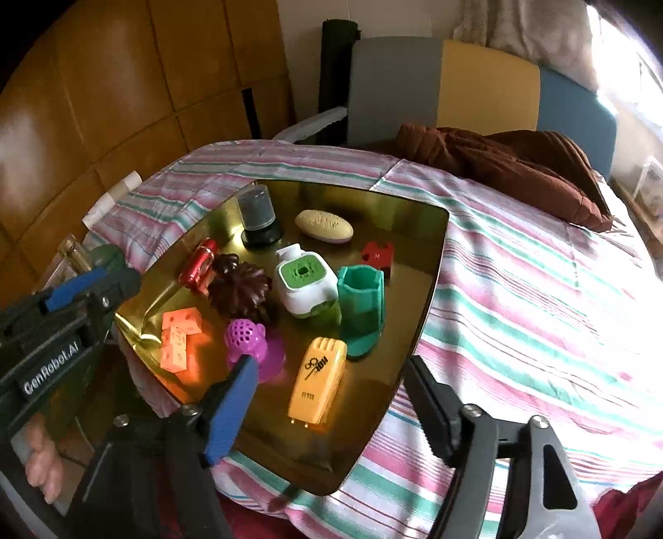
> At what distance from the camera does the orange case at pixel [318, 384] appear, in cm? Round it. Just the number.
16
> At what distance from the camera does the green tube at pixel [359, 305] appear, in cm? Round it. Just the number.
19
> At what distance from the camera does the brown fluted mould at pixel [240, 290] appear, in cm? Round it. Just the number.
22
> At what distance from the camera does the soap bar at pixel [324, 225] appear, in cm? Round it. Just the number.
28
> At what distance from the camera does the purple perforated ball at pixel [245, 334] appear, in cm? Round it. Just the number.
18
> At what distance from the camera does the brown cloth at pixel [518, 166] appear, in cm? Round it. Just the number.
33
